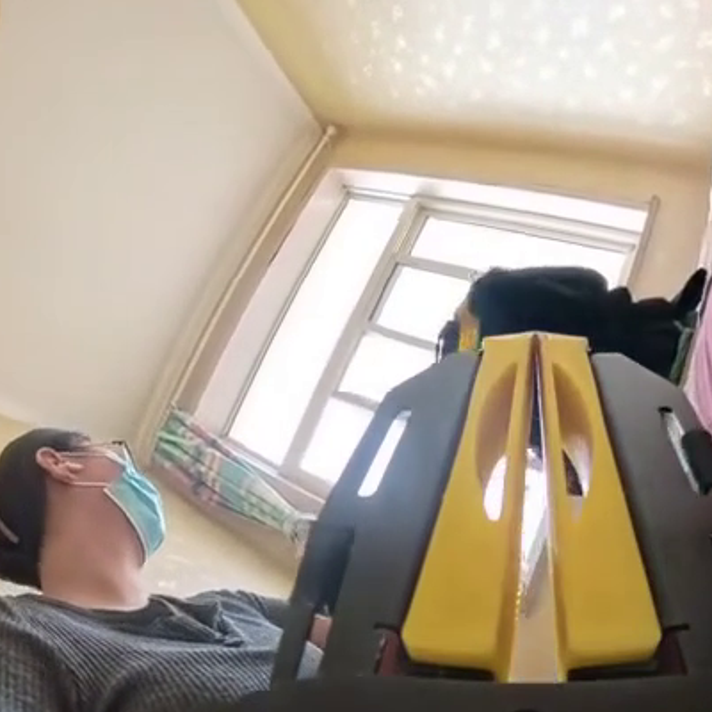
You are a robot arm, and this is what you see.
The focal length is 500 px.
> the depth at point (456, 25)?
around 2.02m
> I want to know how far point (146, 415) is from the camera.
around 3.02m
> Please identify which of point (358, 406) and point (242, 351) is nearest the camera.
point (358, 406)
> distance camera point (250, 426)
around 3.01m
